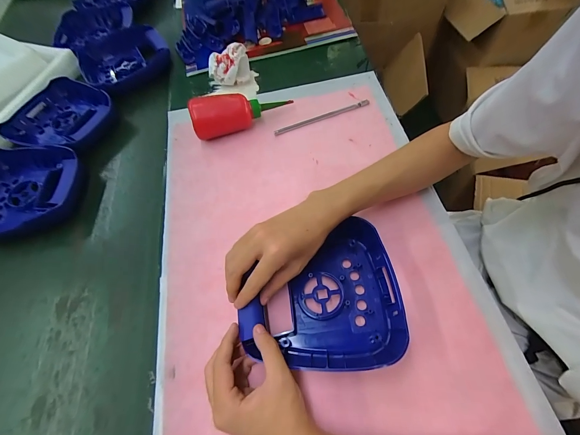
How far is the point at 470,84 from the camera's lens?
3.861ft

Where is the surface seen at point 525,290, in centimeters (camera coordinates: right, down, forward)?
(30.0, 9.3, 35.8)

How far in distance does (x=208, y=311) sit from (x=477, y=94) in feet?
4.480

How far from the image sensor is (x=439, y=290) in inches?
13.41

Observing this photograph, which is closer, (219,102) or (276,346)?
(276,346)

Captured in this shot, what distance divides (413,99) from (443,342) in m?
1.089

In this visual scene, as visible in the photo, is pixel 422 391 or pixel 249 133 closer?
pixel 422 391

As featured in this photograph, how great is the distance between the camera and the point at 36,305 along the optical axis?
393mm

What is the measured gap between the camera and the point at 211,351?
1.091ft

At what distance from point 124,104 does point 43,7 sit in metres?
0.639

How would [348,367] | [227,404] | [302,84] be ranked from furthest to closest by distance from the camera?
[302,84]
[348,367]
[227,404]

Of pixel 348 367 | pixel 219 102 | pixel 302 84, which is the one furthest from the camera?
pixel 302 84

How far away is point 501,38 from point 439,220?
113.3 cm

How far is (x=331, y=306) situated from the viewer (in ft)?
1.123

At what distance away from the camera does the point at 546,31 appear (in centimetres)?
106.4

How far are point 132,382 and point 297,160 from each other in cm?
36.9

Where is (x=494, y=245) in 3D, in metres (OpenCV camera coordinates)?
(0.296, 0.041, 0.407)

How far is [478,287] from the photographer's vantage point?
33.5 centimetres

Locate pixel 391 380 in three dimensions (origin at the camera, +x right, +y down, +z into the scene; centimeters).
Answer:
(11.1, 17.8, 30.7)

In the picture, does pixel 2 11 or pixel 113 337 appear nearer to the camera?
pixel 113 337

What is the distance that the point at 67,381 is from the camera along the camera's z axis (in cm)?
33.9

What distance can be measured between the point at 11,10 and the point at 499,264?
4.745 feet

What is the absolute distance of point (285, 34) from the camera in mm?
607
